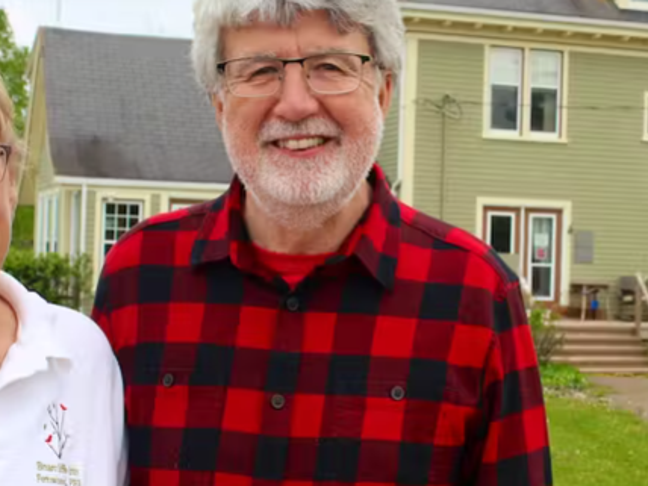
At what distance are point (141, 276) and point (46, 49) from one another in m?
22.4

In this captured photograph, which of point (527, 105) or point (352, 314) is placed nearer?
point (352, 314)

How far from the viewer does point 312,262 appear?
261cm

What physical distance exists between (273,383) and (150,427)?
1.01 ft

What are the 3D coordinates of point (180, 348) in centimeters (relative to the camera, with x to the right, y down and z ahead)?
(-33, 25, 267)

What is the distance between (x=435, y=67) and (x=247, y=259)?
53.8 ft

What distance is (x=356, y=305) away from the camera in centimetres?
261

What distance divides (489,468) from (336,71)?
3.12 feet

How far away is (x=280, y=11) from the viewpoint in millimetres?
2492

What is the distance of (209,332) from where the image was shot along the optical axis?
105 inches

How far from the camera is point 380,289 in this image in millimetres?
2624

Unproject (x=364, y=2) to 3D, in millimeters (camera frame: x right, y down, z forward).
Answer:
(89, -531, 2532)

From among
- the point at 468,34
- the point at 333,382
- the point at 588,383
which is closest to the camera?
the point at 333,382

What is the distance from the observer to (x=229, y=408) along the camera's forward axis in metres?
2.61

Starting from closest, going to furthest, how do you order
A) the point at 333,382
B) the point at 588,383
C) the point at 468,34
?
the point at 333,382, the point at 588,383, the point at 468,34

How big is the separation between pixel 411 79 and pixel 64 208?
25.0 ft

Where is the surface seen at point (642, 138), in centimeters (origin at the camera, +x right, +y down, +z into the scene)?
(552, -181, 1971)

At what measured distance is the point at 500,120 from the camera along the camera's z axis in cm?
1922

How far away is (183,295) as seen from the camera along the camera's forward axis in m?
2.72

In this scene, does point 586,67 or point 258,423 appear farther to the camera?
point 586,67

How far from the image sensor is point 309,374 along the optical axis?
8.47ft

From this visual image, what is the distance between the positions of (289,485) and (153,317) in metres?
0.53

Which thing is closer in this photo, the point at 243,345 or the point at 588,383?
the point at 243,345
